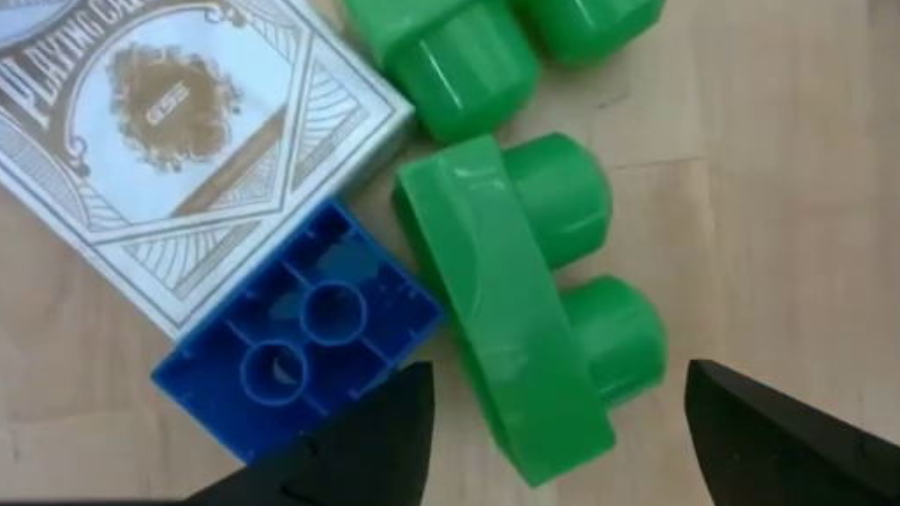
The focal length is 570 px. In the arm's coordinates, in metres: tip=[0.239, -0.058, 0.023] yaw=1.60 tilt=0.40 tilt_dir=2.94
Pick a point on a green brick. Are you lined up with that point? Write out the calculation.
Green brick: pixel (527, 327)
Spot straight below the gripper: (558, 382)
Gap right in the image ≈ -0.008 m
Gap up in the image ≈ 0.011 m
Image right, in the arm's axes = (cos(yaw), sin(yaw)) = (cos(1.60), sin(1.60)) = (-0.029, 1.000)
Image up, in the arm's axes = (-sin(yaw), cos(yaw)) = (-1.000, -0.029)
Move = gap right × image right + gap up × image up = -0.008 × (-0.029, 1.000) + 0.011 × (-1.000, -0.029) = (-0.011, -0.008) m
Goal = tip + move = (0.239, -0.058) + (-0.011, -0.008) = (0.228, -0.066) m
Distance to move = √((-0.011)² + (-0.008)²) = 0.014 m
Lined up (within 0.02 m)? 0.014 < 0.02, so yes
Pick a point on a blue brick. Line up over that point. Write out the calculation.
Blue brick: pixel (296, 341)
Spot straight below the gripper: (558, 382)
Gap right in the image ≈ -0.049 m
Gap up in the image ≈ 0.007 m
Image right, in the arm's axes = (cos(yaw), sin(yaw)) = (cos(1.60), sin(1.60)) = (-0.029, 1.000)
Image up, in the arm's axes = (-sin(yaw), cos(yaw)) = (-1.000, -0.029)
Move = gap right × image right + gap up × image up = -0.049 × (-0.029, 1.000) + 0.007 × (-1.000, -0.029) = (-0.006, -0.049) m
Goal = tip + move = (0.239, -0.058) + (-0.006, -0.049) = (0.233, -0.107) m
Distance to move = √((-0.006)² + (-0.049)²) = 0.049 m
Lined up before the move (within 0.02 m)? 0.049 ≥ 0.02, so no
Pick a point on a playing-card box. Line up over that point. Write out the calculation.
Playing-card box: pixel (150, 106)
Spot straight below the gripper: (558, 382)
Gap right in the image ≈ -0.077 m
Gap up in the image ≈ 0.051 m
Image right, in the arm's axes = (cos(yaw), sin(yaw)) = (cos(1.60), sin(1.60)) = (-0.029, 1.000)
Image up, in the arm's axes = (-sin(yaw), cos(yaw)) = (-1.000, -0.029)
Move = gap right × image right + gap up × image up = -0.077 × (-0.029, 1.000) + 0.051 × (-1.000, -0.029) = (-0.049, -0.078) m
Goal = tip + move = (0.239, -0.058) + (-0.049, -0.078) = (0.190, -0.136) m
Distance to move = √((-0.049)² + (-0.078)²) = 0.092 m
Lined up before the move (within 0.02 m)? 0.092 ≥ 0.02, so no
